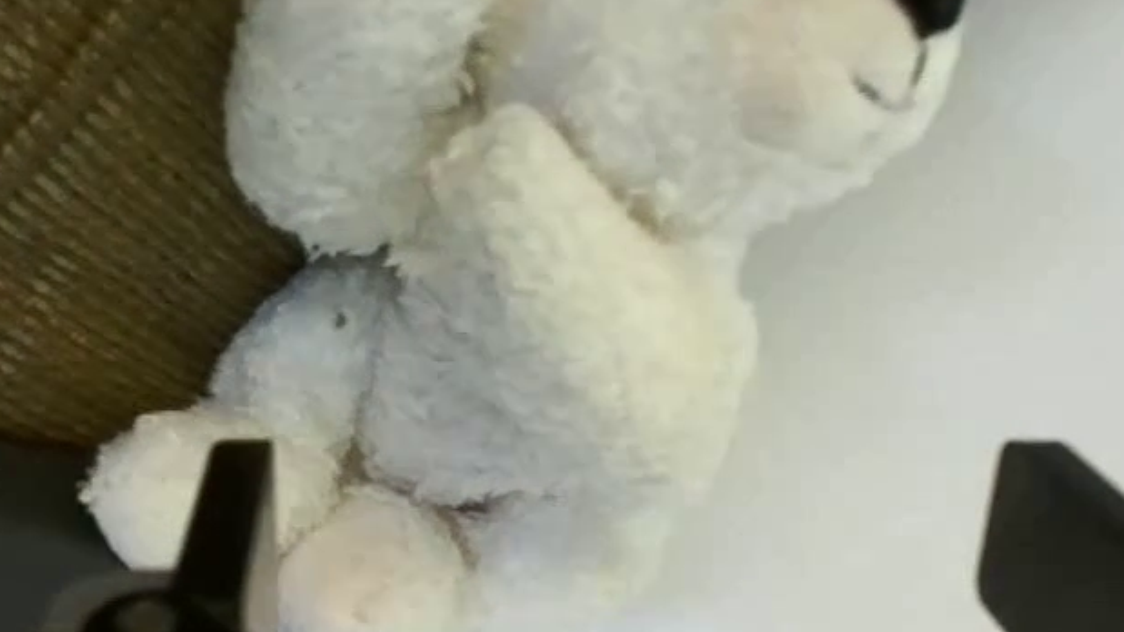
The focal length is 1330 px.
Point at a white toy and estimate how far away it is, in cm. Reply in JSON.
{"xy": [563, 309], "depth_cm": 20.0}
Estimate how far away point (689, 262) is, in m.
0.207
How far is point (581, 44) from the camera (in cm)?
19.3
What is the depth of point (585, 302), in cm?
19.9
